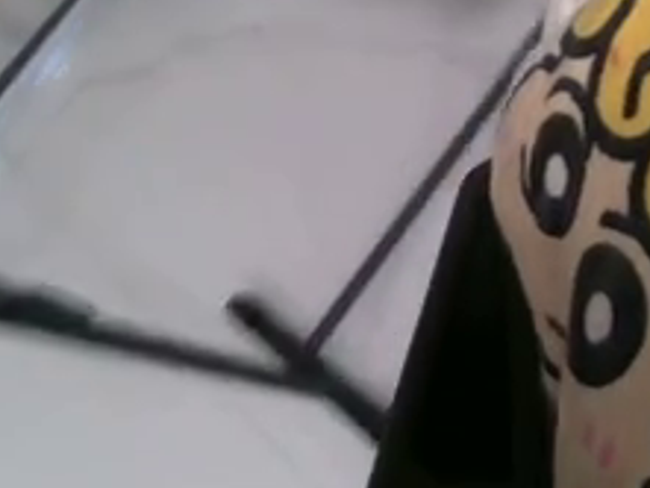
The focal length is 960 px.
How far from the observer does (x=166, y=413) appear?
131.8cm

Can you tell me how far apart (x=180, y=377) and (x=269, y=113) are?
385 mm

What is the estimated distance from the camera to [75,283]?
144.3 cm

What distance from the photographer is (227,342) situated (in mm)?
1303

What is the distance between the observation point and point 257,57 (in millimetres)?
1413

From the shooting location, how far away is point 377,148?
4.216 ft

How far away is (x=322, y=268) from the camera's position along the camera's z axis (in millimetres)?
1272

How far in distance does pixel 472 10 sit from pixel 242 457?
0.663 meters

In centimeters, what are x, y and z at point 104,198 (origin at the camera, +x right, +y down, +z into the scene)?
(-31.6, -6.8, 146.2)

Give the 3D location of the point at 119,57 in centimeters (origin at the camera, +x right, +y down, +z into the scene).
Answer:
(-31.1, -29.0, 152.7)

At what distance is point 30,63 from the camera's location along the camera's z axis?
1593mm

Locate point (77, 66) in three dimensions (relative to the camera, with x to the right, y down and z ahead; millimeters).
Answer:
(-379, -280, 1557)

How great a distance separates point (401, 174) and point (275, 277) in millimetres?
218

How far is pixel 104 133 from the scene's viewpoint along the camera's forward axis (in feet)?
4.908

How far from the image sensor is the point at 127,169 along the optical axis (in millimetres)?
1459

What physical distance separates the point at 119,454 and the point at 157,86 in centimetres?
53.7
